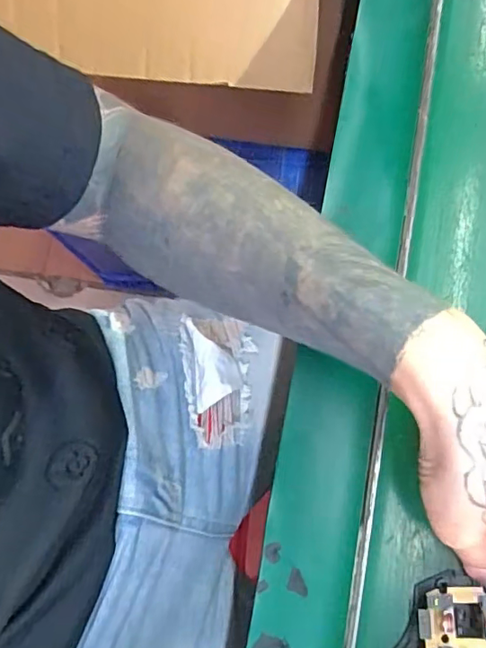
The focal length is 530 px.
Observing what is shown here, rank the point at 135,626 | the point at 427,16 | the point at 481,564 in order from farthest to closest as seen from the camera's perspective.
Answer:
the point at 135,626 > the point at 427,16 > the point at 481,564

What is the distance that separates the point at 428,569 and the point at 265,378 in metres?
0.256

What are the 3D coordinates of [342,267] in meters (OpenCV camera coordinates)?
(0.046, -0.025, 0.237)

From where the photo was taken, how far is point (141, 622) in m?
0.419

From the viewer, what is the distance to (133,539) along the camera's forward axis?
391 millimetres

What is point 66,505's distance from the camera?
34.5cm

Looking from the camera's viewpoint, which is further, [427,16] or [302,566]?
[427,16]

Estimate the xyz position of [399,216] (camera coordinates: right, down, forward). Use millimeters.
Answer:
(102, -69, 333)

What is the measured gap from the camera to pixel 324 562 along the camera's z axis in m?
0.277

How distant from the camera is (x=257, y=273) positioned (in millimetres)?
255

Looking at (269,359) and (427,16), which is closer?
(427,16)

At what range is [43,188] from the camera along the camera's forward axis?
0.888 feet

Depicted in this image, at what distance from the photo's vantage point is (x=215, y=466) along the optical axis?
0.464m

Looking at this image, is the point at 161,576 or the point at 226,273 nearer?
the point at 226,273

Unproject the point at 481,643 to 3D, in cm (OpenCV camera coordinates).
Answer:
(11.6, 15.6, 23.8)

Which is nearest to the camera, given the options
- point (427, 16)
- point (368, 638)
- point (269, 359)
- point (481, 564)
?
point (481, 564)

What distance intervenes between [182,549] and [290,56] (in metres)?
0.418

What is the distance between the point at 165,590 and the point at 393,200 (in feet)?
1.126

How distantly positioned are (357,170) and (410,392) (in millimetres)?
187

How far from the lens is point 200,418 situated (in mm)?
467

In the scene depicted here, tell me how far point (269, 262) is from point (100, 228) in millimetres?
110

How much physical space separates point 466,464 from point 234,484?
30.2 centimetres

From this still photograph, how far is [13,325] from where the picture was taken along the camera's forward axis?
0.371 m
